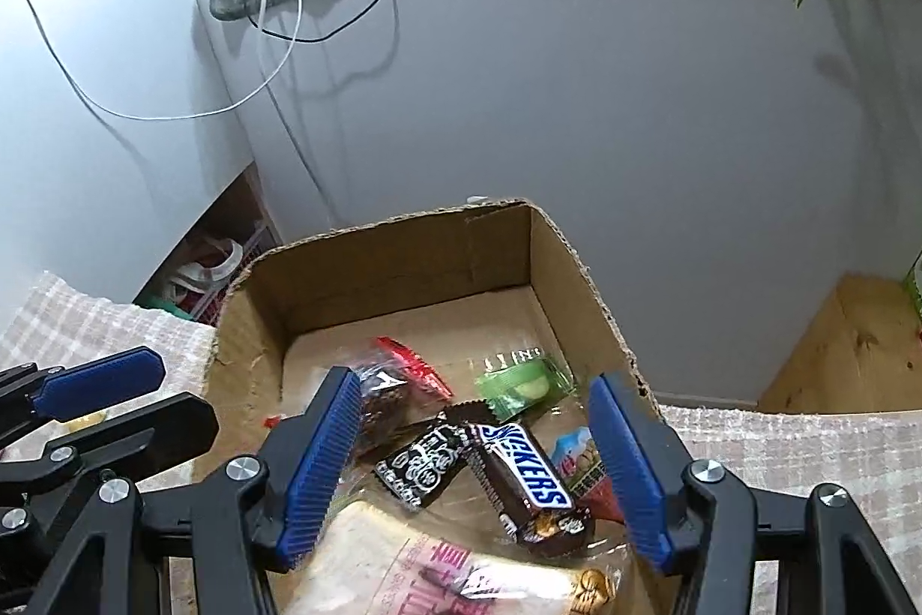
How far back from the lens is the cardboard box at (469, 283)? Give it in inches. No need to be exact.
Looks like 10 inches.
would the green snack packet at (511, 391) be more than 0.4 inches across
yes
Any idea how far the green snack packet at (511, 391) is from the cardboard box at (469, 283)? Give it in inches. No need to be exact.
That's roughly 3 inches.
How far is the green snack packet at (511, 391) from where the picture was taken? Give it in inches. No need to be exact.
It's about 8 inches away.
